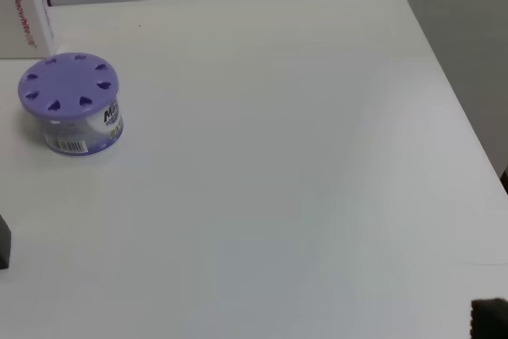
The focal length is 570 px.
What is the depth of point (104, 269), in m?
0.404
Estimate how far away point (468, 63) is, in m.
0.896
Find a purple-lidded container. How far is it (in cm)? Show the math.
Location: (67, 89)
Edges: (56, 55), (93, 152)
Size in pixels = sqrt((93 - 56)^2 + (152 - 55)^2) = 104 px
Real size ≈ 8.2 cm
Depth = focal length * real size / size in pixels = 570 * 8.2 / 104 = 44.9 cm
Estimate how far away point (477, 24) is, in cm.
83.4
